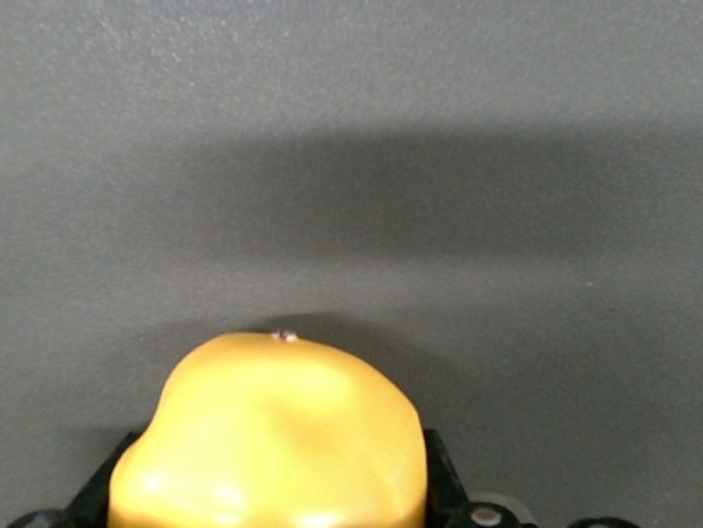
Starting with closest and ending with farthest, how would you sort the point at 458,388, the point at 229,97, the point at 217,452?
the point at 217,452 → the point at 229,97 → the point at 458,388

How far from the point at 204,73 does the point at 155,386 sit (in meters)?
0.08

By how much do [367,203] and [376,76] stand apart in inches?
1.12

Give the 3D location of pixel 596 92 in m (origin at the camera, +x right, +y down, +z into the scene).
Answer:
(0.054, -0.038, 0.137)

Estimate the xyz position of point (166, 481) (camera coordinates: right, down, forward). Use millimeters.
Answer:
(-35, 41, 114)

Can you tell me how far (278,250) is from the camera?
5.73 inches

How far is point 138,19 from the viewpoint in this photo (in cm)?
13.1

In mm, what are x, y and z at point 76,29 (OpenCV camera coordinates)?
(-61, -52, 131)

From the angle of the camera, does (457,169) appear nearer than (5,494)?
Yes

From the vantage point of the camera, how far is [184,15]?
13.1 centimetres

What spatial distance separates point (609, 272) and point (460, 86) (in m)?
0.06

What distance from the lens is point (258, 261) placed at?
0.479ft

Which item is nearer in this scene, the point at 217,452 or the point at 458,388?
the point at 217,452

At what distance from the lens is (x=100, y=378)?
6.05 inches

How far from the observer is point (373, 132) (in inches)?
5.45

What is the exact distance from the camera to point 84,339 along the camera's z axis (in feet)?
0.49

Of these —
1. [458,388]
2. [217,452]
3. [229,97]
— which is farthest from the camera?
[458,388]

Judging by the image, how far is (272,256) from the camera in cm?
14.6

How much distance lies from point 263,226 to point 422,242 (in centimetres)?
3.8

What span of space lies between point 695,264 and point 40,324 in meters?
0.16

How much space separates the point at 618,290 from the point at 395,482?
7.3cm

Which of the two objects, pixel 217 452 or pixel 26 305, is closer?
pixel 217 452

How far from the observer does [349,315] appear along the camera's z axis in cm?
15.0
